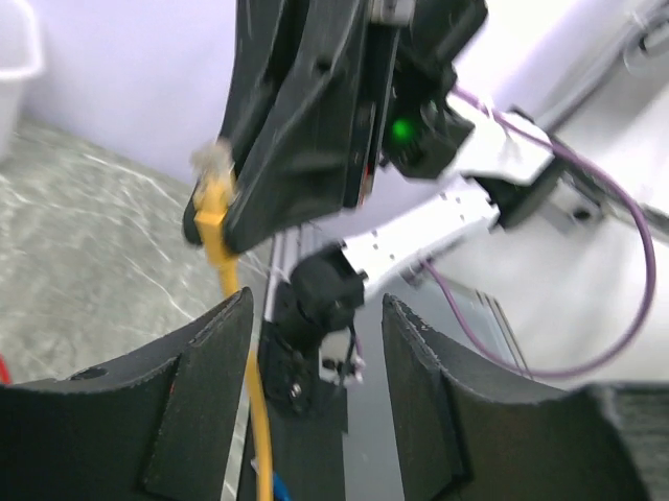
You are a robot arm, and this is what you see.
the surface at 452,312 → the surface at 17,279 length (millimetres):
708
nearer of the surface at 222,229 and the surface at 17,279:
surface at 222,229
distance to the surface at 623,271 minus distance to the surface at 408,363 (millimetres):
899
distant one of the surface at 515,429, the surface at 452,312:
surface at 452,312
depth to the surface at 113,31 (millimetres):
576
